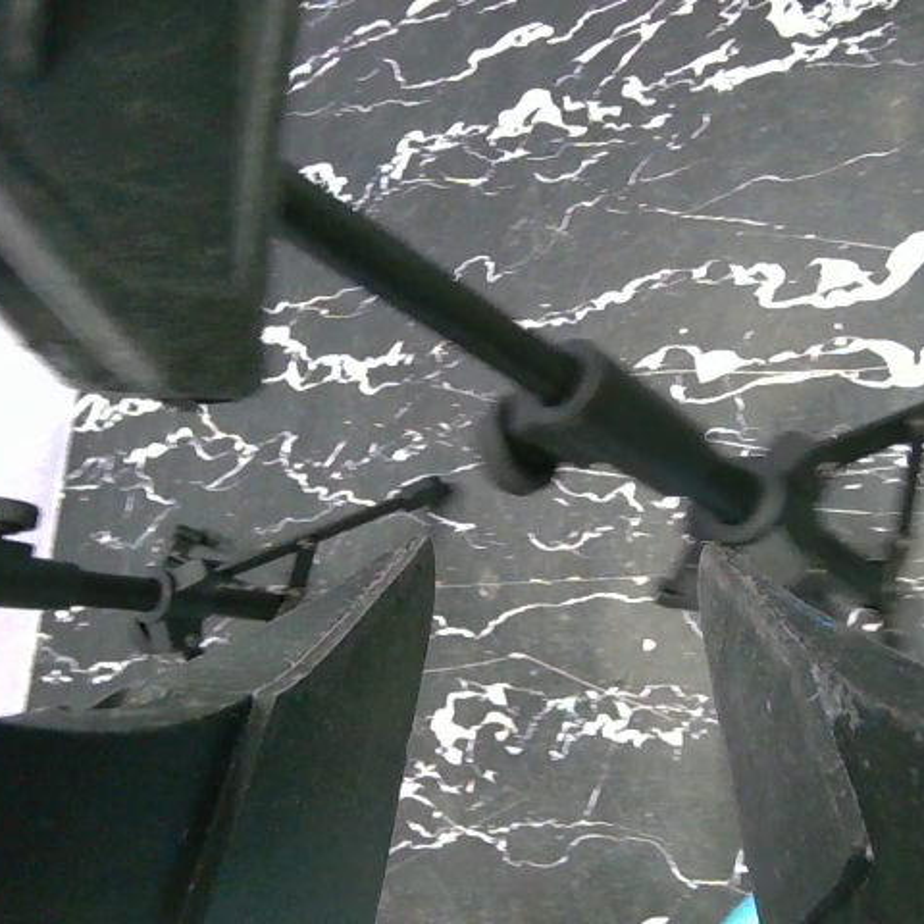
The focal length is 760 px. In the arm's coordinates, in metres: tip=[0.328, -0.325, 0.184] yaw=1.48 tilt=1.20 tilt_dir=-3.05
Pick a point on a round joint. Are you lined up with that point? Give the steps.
Round joint: pixel (522, 470)
Going straight down, the gripper lands at: (749, 625)
Gap right in the image ≈ -0.010 m
Gap up in the image ≈ 0.019 m
Image right, in the arm's axes = (cos(yaw), sin(yaw)) = (cos(1.48), sin(1.48)) = (0.091, 0.996)
Image up, in the arm's axes = (-sin(yaw), cos(yaw)) = (-0.996, 0.091)
Move = gap right × image right + gap up × image up = -0.010 × (0.091, 0.996) + 0.019 × (-0.996, 0.091) = (-0.020, -0.008) m
Goal = tip + move = (0.328, -0.325) + (-0.020, -0.008) = (0.308, -0.333) m
Length of the move = √((-0.020)² + (-0.008)²) = 0.022 m
Lined up (within 0.02 m)? 0.022 ≥ 0.02, so no
